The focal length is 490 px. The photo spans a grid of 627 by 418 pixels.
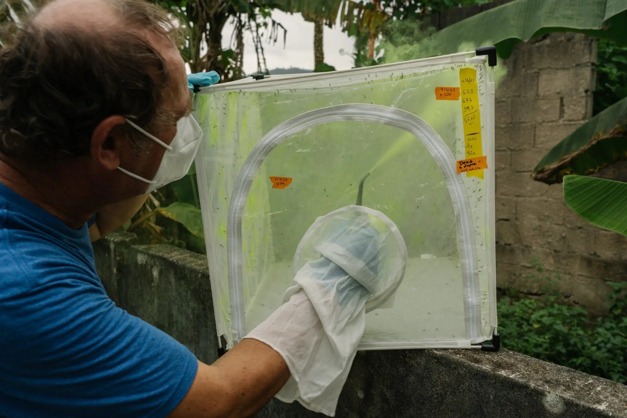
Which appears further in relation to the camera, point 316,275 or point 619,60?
point 619,60

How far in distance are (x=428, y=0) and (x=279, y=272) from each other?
3816 mm

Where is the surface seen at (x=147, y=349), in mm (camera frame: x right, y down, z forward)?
(-347, 294, 1031)

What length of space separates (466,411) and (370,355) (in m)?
0.39

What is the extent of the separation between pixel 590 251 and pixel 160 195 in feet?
12.1

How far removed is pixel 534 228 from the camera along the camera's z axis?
4.18 metres

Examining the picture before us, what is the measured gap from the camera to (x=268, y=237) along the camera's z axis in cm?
207

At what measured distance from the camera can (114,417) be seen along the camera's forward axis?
1.01 metres

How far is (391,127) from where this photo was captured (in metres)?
1.68

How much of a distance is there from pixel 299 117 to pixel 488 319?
90 centimetres

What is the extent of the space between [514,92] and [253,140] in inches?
123

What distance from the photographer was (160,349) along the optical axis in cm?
104

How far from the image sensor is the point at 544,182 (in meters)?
3.04

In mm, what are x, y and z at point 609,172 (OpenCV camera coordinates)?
(2196, -274, 3656)

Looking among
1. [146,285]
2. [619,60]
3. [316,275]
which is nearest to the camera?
[316,275]

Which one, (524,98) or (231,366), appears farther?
(524,98)

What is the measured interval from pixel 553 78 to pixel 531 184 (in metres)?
0.87

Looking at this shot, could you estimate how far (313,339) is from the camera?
1.39 meters

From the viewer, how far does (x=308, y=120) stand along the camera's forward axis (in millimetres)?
1646

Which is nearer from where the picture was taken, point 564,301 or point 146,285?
point 146,285

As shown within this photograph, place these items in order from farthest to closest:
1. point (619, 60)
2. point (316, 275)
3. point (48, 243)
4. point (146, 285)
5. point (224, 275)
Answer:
point (619, 60) → point (146, 285) → point (224, 275) → point (316, 275) → point (48, 243)

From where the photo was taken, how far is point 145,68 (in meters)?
1.07

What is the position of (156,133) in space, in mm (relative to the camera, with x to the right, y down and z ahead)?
(-373, -179, 1170)
